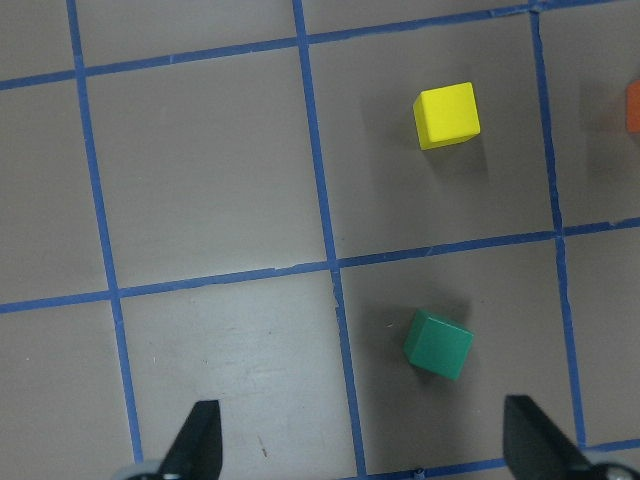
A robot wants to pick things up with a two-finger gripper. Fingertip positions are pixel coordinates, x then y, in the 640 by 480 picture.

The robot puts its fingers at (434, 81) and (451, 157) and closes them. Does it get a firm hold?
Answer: Yes

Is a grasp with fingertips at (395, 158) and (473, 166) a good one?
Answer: No

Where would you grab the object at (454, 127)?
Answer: [[404, 100], [479, 138]]

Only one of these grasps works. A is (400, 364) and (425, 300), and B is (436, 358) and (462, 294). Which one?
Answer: A

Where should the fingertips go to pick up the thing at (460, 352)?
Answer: [[421, 372], [443, 306]]

